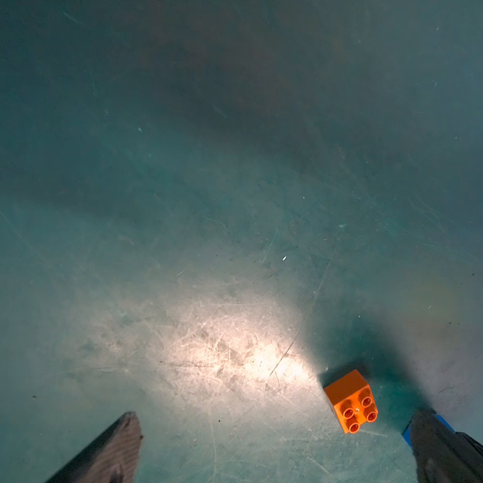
### Measure how far the orange lego brick at pixel [350, 396] is from the gripper's fingertips.
A. 26.9 cm
B. 13.4 cm
B

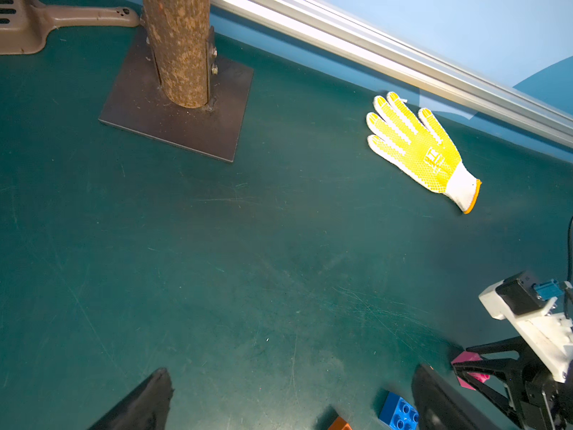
### Measure how far the yellow glove at pixel [414, 145] is from the gripper's fingertips.
A. 152.4 cm
B. 39.3 cm
C. 77.4 cm
B

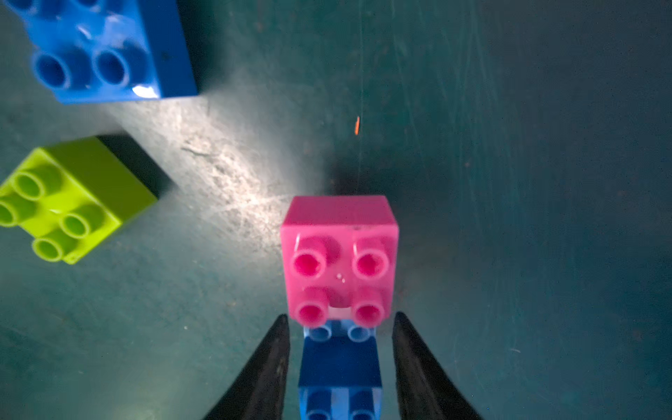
### Measure how far the pink lego brick at pixel [339, 233] is from the gripper's fingertips.
A. 5.3 cm
B. 3.0 cm
A

